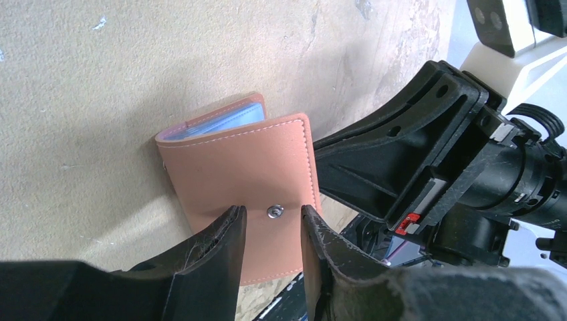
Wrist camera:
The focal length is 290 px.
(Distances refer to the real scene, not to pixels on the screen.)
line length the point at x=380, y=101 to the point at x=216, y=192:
0.270 metres
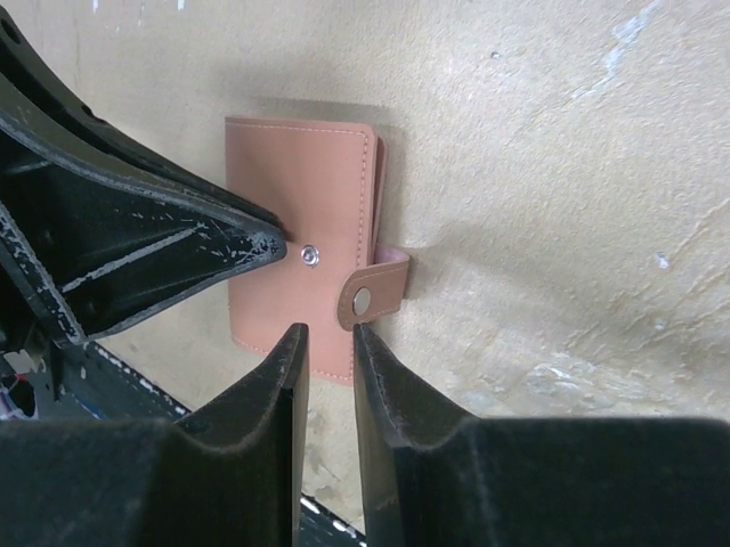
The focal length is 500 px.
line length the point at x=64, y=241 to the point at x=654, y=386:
0.193 metres
